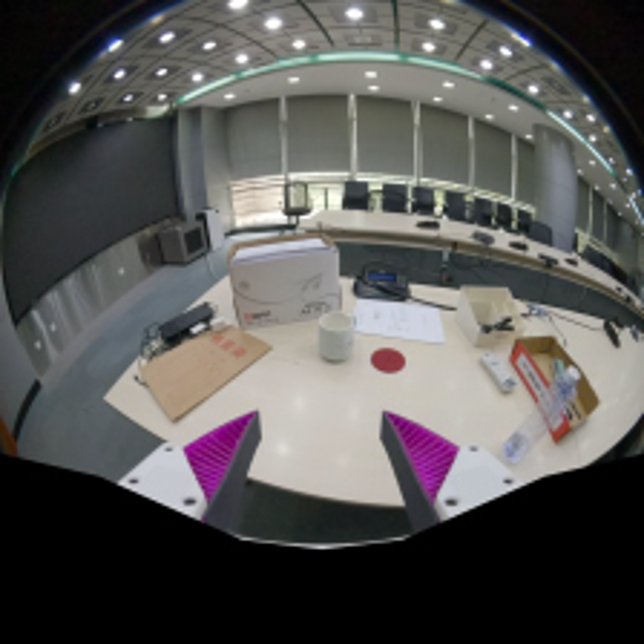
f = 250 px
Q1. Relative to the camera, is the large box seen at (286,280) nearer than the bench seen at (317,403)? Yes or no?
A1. no

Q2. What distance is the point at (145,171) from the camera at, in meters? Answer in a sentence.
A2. In camera coordinates, the point at (145,171) has a depth of 2.694 m.

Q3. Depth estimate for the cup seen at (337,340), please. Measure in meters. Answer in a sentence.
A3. Looking through the camera, the cup seen at (337,340) is about 0.588 m away.

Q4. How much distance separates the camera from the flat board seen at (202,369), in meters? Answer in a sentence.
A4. The flat board seen at (202,369) appears at a camera distance of 0.602 m.

